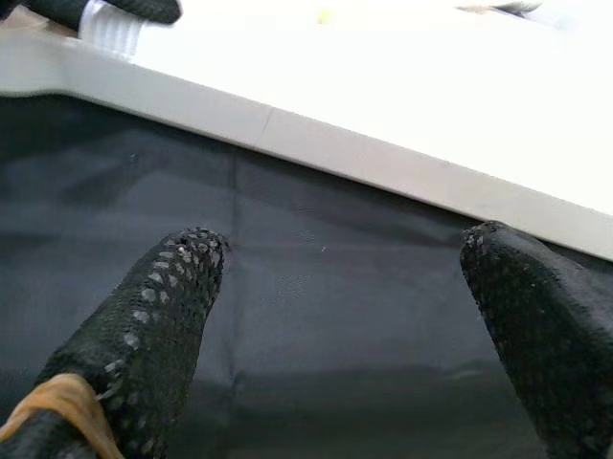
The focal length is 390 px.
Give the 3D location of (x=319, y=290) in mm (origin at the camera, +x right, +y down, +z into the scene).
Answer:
(7, 40, 232)

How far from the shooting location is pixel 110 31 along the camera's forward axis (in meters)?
0.20

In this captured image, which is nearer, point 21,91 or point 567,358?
point 567,358

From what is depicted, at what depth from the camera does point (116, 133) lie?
23.7cm

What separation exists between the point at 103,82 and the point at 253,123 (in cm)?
8.7

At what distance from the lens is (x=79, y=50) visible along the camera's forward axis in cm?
20.7

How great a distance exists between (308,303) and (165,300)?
164 millimetres

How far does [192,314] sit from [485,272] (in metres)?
0.07

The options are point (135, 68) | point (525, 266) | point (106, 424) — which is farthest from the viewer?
point (135, 68)

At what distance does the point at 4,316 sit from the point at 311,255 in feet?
0.52

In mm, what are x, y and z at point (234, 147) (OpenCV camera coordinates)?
(-48, -50, 254)

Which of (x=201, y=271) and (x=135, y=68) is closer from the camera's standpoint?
(x=201, y=271)

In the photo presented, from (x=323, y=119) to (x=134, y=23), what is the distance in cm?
11.4

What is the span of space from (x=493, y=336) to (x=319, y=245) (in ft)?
0.53

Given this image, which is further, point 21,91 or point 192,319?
point 21,91

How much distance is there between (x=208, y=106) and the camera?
223mm

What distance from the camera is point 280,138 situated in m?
0.23

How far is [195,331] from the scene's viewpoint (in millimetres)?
81

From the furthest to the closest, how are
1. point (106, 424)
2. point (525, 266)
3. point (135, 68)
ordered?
point (135, 68) > point (525, 266) > point (106, 424)

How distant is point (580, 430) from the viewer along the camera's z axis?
2.41 inches

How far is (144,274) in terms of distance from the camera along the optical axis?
0.230ft

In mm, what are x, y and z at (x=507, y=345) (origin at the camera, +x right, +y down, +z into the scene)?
(41, 25, 80)

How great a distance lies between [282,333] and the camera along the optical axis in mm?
216
